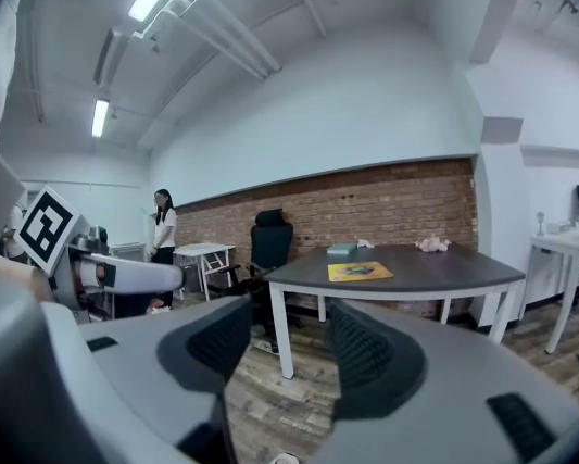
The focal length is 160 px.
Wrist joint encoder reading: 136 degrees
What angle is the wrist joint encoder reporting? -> The wrist joint encoder reads 136 degrees.
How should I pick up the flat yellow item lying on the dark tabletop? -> Slide it to the edge, then grip gently
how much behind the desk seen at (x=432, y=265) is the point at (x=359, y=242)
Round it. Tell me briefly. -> Estimated 66cm.
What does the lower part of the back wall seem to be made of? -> Reddish-brown brick
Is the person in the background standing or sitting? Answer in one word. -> Standing
